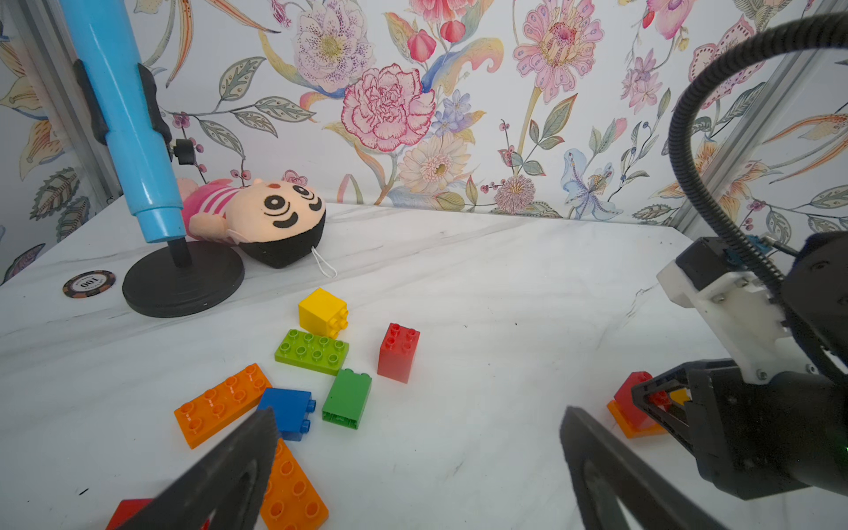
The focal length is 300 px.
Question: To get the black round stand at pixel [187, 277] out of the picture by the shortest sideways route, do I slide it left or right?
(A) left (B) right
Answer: (A) left

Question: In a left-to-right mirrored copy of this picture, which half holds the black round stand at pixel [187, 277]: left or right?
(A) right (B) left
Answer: (A) right

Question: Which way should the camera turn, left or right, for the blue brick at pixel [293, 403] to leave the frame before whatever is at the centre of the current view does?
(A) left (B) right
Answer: (B) right

